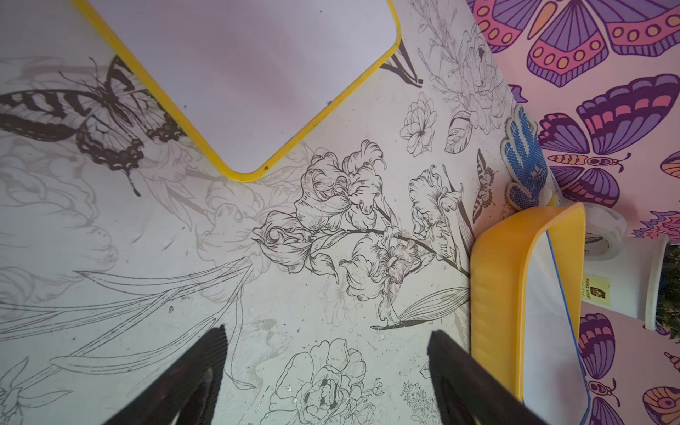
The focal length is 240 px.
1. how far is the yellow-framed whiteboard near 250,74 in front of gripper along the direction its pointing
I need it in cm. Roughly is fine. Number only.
13
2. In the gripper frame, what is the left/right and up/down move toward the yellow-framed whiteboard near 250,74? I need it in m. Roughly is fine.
left by 0.05 / up by 0.09
